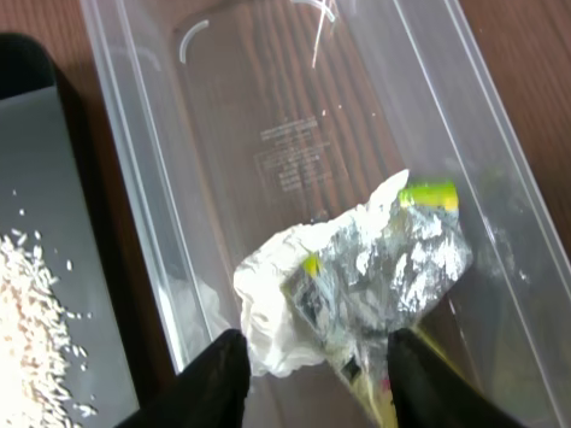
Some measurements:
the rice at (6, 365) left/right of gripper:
left
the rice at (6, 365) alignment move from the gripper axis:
left: 16 cm, down: 9 cm
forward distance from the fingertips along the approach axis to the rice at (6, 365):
8 cm
